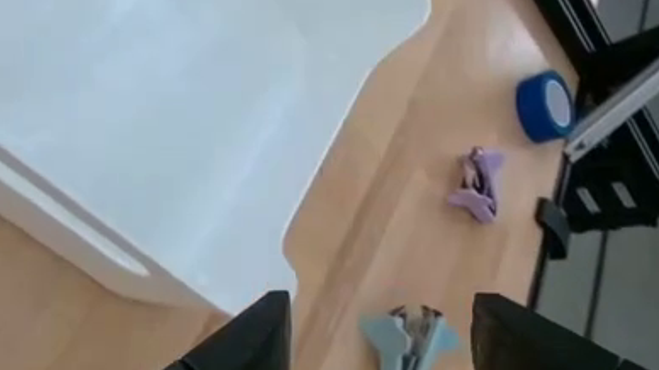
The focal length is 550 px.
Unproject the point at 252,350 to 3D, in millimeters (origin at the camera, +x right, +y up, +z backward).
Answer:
(-11, -24, -78)

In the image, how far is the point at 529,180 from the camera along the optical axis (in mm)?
475

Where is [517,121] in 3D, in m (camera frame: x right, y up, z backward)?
(0.163, 0.055, -0.480)

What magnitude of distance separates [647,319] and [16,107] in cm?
325.4

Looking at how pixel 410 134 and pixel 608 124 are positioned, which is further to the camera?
pixel 608 124

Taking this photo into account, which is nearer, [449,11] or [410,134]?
[410,134]

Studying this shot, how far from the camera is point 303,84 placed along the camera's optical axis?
306mm

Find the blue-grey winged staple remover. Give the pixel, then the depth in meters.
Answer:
(410, 353), 0.305 meters

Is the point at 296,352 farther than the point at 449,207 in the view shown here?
No

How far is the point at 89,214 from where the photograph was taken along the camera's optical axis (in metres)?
0.142

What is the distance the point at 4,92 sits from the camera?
0.680 feet

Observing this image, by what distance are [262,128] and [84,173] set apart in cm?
9.5

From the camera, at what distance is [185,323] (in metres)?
0.238

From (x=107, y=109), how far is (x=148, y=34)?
0.142ft

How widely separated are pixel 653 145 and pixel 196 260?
2.009ft

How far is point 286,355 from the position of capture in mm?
95

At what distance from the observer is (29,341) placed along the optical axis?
0.643ft

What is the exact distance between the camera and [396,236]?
344 mm
